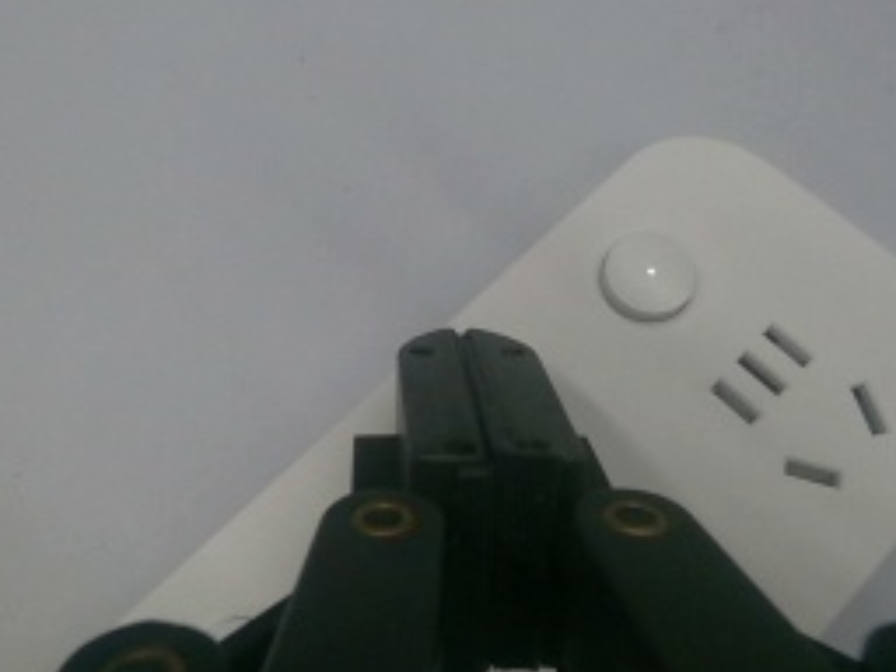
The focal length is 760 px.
Estimate the round button's real width, not how big it looks in the image. Tell me briefly. Close to 0.6 in.
